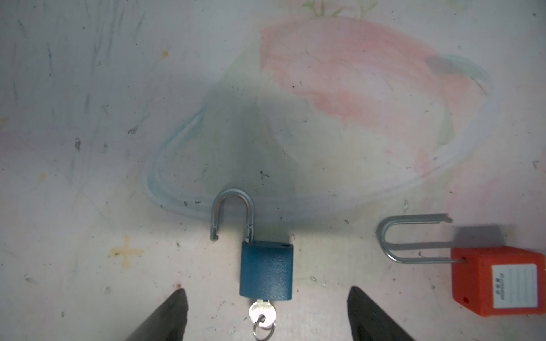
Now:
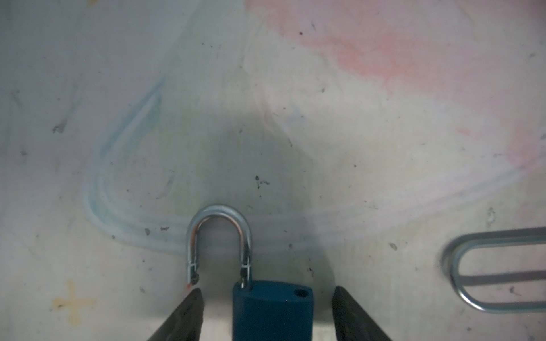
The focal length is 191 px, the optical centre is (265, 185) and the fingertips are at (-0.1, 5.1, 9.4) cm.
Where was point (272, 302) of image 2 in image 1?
[268, 249]
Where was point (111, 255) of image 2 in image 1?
[158, 218]
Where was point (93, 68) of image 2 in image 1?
[160, 95]
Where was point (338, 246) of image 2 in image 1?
[311, 220]
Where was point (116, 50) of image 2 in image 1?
[176, 85]
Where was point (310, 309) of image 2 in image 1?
[291, 254]
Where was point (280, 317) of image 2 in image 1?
[272, 259]
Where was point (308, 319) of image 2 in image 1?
[290, 262]
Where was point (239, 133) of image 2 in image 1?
[251, 143]
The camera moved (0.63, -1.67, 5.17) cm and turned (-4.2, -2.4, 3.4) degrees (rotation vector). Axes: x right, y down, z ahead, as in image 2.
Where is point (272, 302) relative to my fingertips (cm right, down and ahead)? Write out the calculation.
In image 1: (268, 249)
Lens distortion: small
With the camera's turn undone = (268, 249) rotated by (4.2, 2.4, -3.4) degrees = (279, 233)
Parallax in y = 233 - 302 = -69 px
Pixels from centre = 233 - 185 = 48 px
Depth = (focal length * move down - pixels from centre * move ahead) / parallax = (191 * (-1.67) - 48 * 5.17) / (-69) = (-318.97 - 248.16) / (-69) = -567.13 / (-69) = 8.2 cm
Right of the camera ~ 0.3 cm
Down from the camera ~ 4.7 cm
Offset = (right, down, depth) - fingertips = (0.3, 4.7, 8.2) - (-0.1, 5.1, 9.4) = (0.4, -0.4, -1.2) cm
If I closed now, would that point be between the fingertips? yes
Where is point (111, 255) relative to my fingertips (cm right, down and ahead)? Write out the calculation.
In image 1: (158, 218)
Lens distortion: small
With the camera's turn undone = (158, 218) rotated by (4.2, 2.4, -3.4) degrees = (171, 209)
Parallax in x = 171 - 111 = 60 px
Pixels from centre = 171 - 265 = -94 px
Depth = (focal length * move right - pixels from centre * move ahead) / parallax = (191 * 0.63 - (-94) * 5.17) / 60 = (120.33 - (-485.98)) / 60 = 606.31 / 60 = 10.1 cm
Right of the camera ~ -8.1 cm
Down from the camera ~ 3.4 cm
Offset = (right, down, depth) - fingertips = (-8.1, 3.4, 10.1) - (-0.1, 5.1, 9.4) = (-8.0, -1.7, 0.7) cm
If I closed now, would that point be between the fingertips? no
